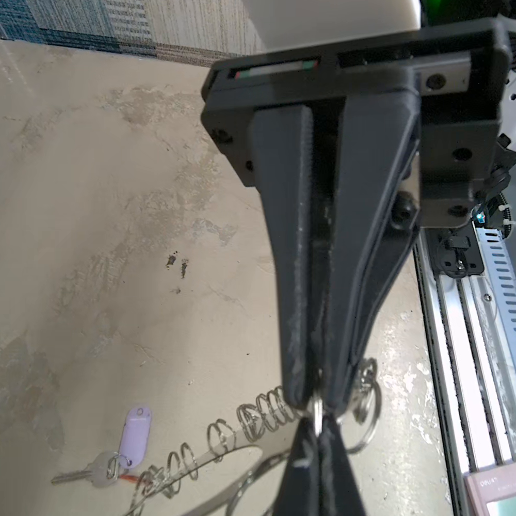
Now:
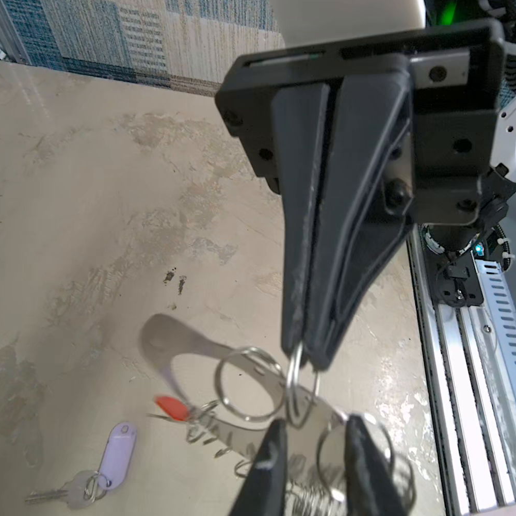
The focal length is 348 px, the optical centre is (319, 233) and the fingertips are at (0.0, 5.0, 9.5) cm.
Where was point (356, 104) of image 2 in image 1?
[362, 133]
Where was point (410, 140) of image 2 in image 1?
[418, 157]
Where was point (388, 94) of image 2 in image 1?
[397, 119]
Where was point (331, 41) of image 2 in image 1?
[315, 45]
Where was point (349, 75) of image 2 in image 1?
[350, 96]
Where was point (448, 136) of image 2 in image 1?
[449, 145]
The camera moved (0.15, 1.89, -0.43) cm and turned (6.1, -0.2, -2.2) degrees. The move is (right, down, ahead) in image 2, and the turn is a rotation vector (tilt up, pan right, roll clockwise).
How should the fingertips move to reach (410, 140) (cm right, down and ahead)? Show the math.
Match in image 1: (418, 157)
Lens distortion: small
Without the rotation = (418, 157) rotated by (-6.1, 0.2, 2.2) degrees = (420, 199)
Shift in y = 199 - 140 = 59 px
Pixels from centre = 199 - 233 = -34 px
Depth = (focal length · move down - pixels from centre · move ahead) / shift = (348 · 1.89 - (-34) · (-0.43)) / 59 = (657.72 - 14.62) / 59 = 643.1 / 59 = 10.9 cm
Right of the camera = (x - centre x) · depth / focal length = (410 - 319) · 10.9 / 348 = 2.9 cm
Down from the camera = (y - centre y) · depth / focal length = (140 - 233) · 10.9 / 348 = -2.9 cm
Offset = (right, down, depth) - fingertips = (2.9, -2.9, 10.9) - (0.0, 5.0, 9.5) = (2.9, -7.9, 1.4) cm
Is that point where the fingertips would close? no
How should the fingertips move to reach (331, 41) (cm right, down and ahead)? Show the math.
Match in image 1: (315, 45)
Lens distortion: small
Without the rotation = (315, 45) rotated by (-6.1, 0.2, 2.2) degrees = (323, 90)
Shift in y = 90 - 41 = 49 px
Pixels from centre = 90 - 233 = -143 px
Depth = (focal length · move down - pixels from centre · move ahead) / shift = (348 · 1.89 - (-143) · (-0.43)) / 49 = (657.72 - 61.49) / 49 = 596.23 / 49 = 12.2 cm
Right of the camera ≈ 0.4 cm
Down from the camera ≈ -6.3 cm
Offset = (right, down, depth) - fingertips = (0.4, -6.3, 12.2) - (0.0, 5.0, 9.5) = (0.4, -11.3, 2.7) cm
Is that point where the fingertips would close? no
